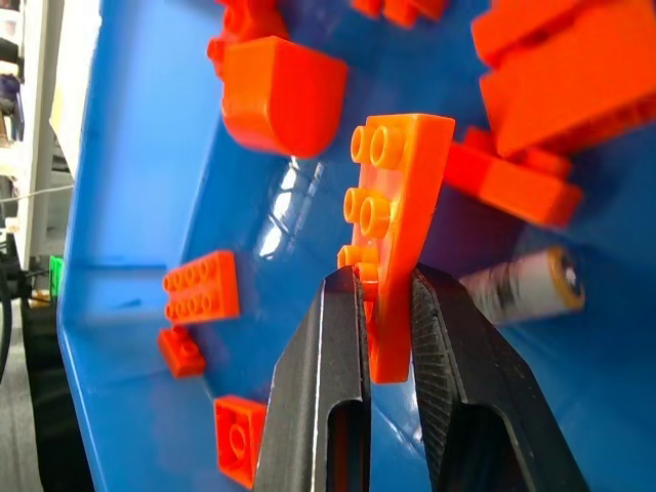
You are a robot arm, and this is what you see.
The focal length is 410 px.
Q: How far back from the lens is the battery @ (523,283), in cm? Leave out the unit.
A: 9.2
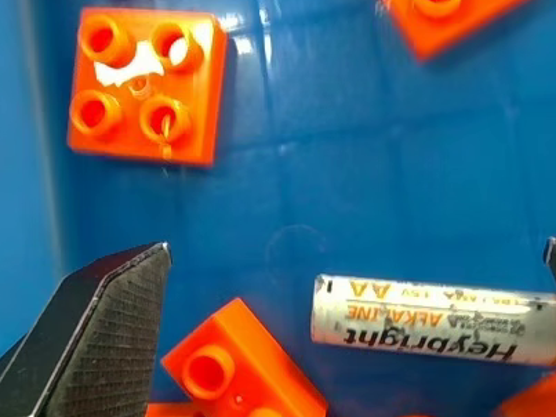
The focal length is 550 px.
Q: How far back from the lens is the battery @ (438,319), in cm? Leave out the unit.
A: 10.7
